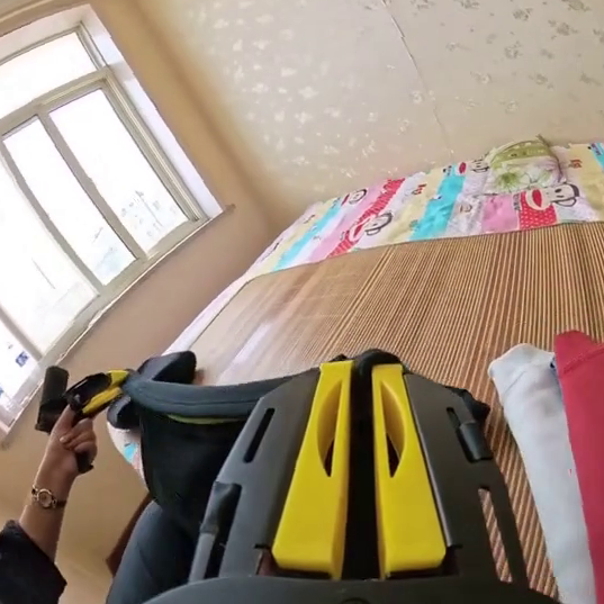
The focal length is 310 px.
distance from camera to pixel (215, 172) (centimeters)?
202.2 centimeters
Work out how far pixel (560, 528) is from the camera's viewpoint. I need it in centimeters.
15.7 centimeters
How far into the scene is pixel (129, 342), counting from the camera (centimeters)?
155.3 centimeters
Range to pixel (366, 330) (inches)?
26.2 inches
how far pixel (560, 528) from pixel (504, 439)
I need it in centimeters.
15.4 centimeters
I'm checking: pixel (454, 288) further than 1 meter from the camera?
no
